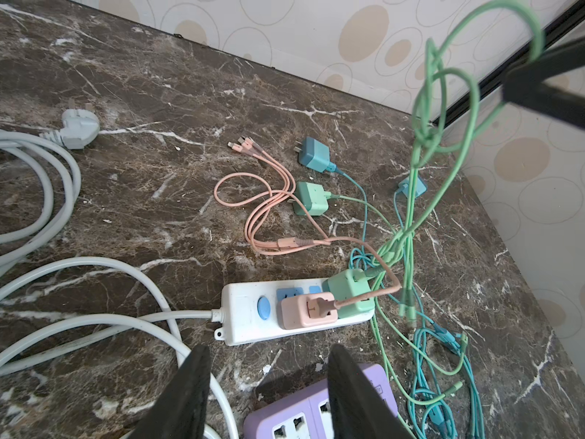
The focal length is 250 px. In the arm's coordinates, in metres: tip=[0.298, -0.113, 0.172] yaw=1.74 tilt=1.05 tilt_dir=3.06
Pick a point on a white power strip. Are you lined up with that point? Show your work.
White power strip: pixel (245, 328)
Going straight down, the gripper lands at: (192, 370)
Offset right in the image ≈ 0.040 m
Offset up in the image ≈ 0.032 m
Image right, in the arm's axes = (cos(yaw), sin(yaw)) = (cos(1.74), sin(1.74)) = (-0.168, 0.986)
Image up, in the arm's axes = (-sin(yaw), cos(yaw)) = (-0.986, -0.168)
Move = offset right × image right + offset up × image up = 0.040 × (-0.168, 0.986) + 0.032 × (-0.986, -0.168) = (-0.038, 0.034) m
Target = tip + move = (0.298, -0.113) + (-0.038, 0.034) = (0.260, -0.079) m
Distance to move = √((-0.038)² + 0.034²) = 0.051 m
Lined up (within 0.02 m)? 0.051 ≥ 0.02, so no
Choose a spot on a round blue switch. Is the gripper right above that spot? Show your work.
Round blue switch: pixel (262, 304)
Going straight down, the gripper lands at: (192, 370)
Offset right in the image ≈ 0.056 m
Offset up in the image ≈ 0.053 m
Image right, in the arm's axes = (cos(yaw), sin(yaw)) = (cos(1.74), sin(1.74)) = (-0.168, 0.986)
Image up, in the arm's axes = (-sin(yaw), cos(yaw)) = (-0.986, -0.168)
Move = offset right × image right + offset up × image up = 0.056 × (-0.168, 0.986) + 0.053 × (-0.986, -0.168) = (-0.062, 0.046) m
Target = tip + move = (0.298, -0.113) + (-0.062, 0.046) = (0.236, -0.067) m
Distance to move = √((-0.062)² + 0.046²) = 0.077 m
Lined up (within 0.02 m)? 0.077 ≥ 0.02, so no
